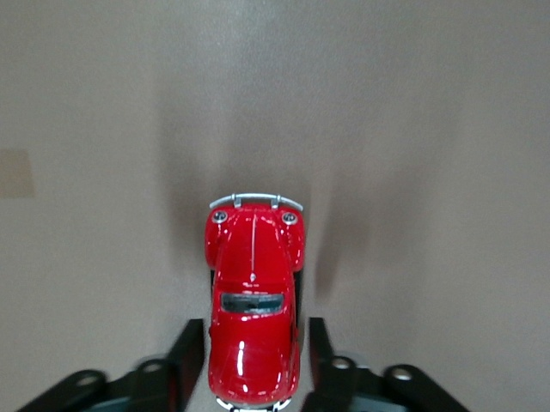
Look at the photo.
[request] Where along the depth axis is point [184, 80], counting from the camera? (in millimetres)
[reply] ~152 millimetres
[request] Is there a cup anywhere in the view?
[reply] No, there is no cup in view.
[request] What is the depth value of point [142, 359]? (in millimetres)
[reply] ~181 millimetres
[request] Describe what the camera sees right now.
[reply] A shiny red toy car with silver bumpers is seen from above on a plain grey surface. Two black gripper fingers reach in from the bottom edge, one on each side of the car's lower end. A small tan square patch is on the surface at the left.
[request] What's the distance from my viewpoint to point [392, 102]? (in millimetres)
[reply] ~155 millimetres
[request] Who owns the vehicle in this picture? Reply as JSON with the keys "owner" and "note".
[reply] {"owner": null, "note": "The photo can't show who owns it."}
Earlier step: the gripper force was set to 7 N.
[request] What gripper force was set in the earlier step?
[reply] 7 N
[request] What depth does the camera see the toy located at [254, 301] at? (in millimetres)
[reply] ~138 millimetres
